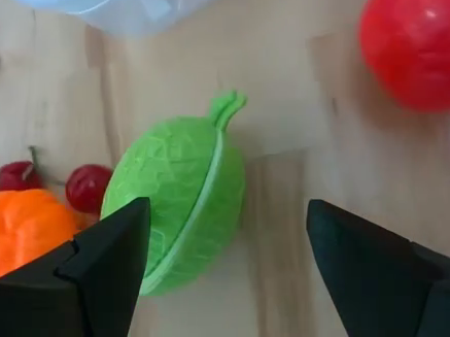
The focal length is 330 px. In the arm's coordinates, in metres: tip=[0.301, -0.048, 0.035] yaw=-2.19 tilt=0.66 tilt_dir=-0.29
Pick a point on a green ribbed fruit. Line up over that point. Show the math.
Green ribbed fruit: at (181, 205)
Going straight down, the gripper lands at: (233, 214)
Error right in the picture: about -0.015 m
Error up in the picture: about 0.002 m
Picture right, in the arm's axes = (cos(yaw), sin(yaw)) = (cos(-2.19), sin(-2.19)) = (-0.580, -0.814)
Picture up, in the arm's axes = (-sin(yaw), cos(yaw)) = (0.814, -0.580)
Move = error right * picture right + error up * picture up = -0.015 * (-0.580, -0.814) + 0.002 * (0.814, -0.580) = (0.010, 0.011) m
New position = tip + move = (0.301, -0.048) + (0.010, 0.011) = (0.311, -0.037) m
Distance to move = sqrt(0.010^2 + 0.011^2) = 0.015 m
Lined up before the move (within 0.02 m)? 0.015 < 0.02, so yes
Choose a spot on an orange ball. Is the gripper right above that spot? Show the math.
Orange ball: at (12, 233)
Going straight down, the gripper lands at: (233, 214)
Error right in the picture: about -0.088 m
Error up in the picture: about -0.006 m
Picture right, in the arm's axes = (cos(yaw), sin(yaw)) = (cos(-2.19), sin(-2.19)) = (-0.580, -0.814)
Picture up, in the arm's axes = (-sin(yaw), cos(yaw)) = (0.814, -0.580)
Move = error right * picture right + error up * picture up = -0.088 * (-0.580, -0.814) + (-0.006) * (0.814, -0.580) = (0.046, 0.075) m
New position = tip + move = (0.301, -0.048) + (0.046, 0.075) = (0.347, 0.027) m
Distance to move = sqrt(0.046^2 + 0.075^2) = 0.088 m
Lined up (within 0.02 m)? 0.088 >= 0.02, so no
